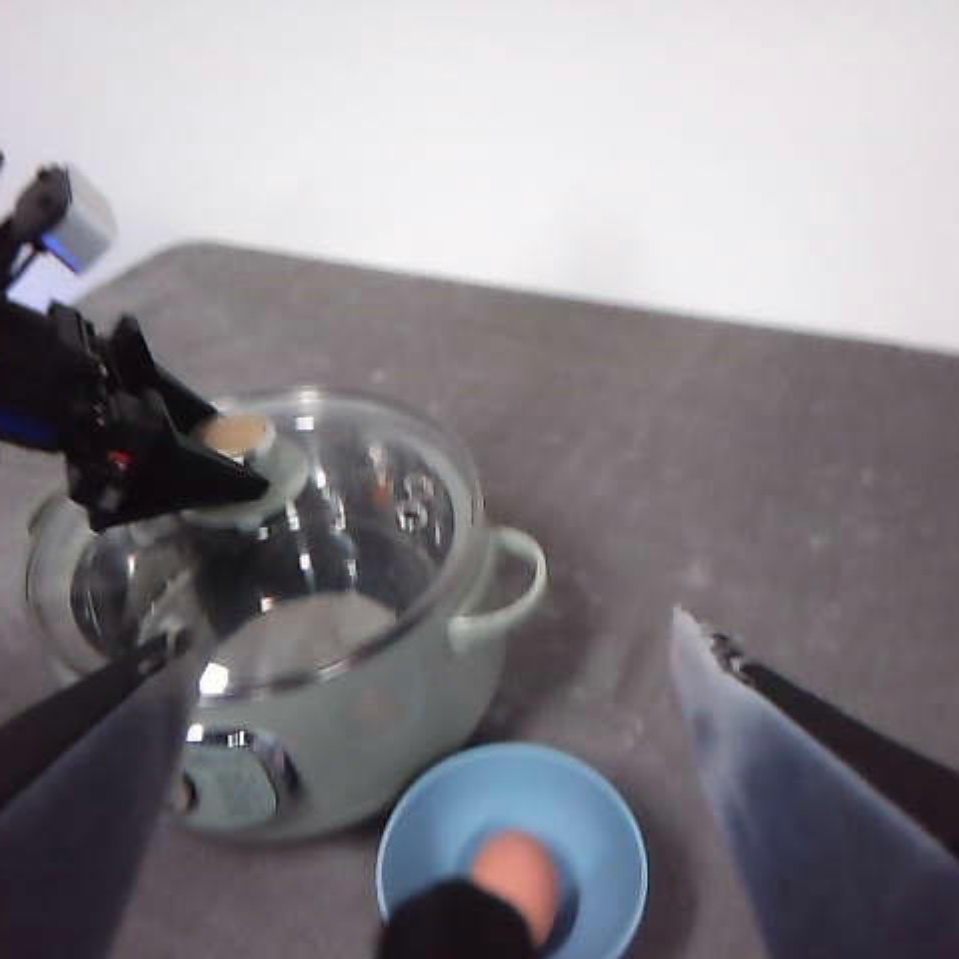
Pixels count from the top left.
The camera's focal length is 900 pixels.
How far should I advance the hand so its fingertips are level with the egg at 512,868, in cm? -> 21 cm.
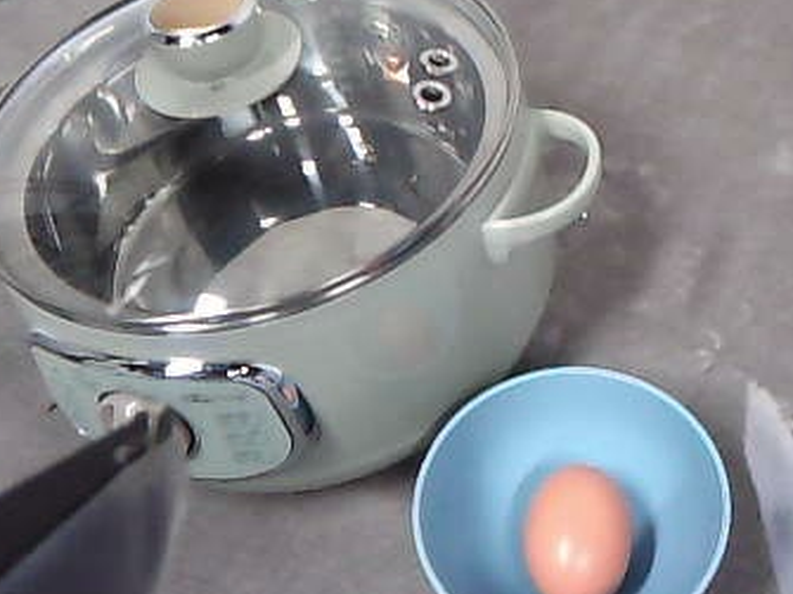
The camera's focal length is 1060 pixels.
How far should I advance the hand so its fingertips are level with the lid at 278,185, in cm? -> 41 cm.
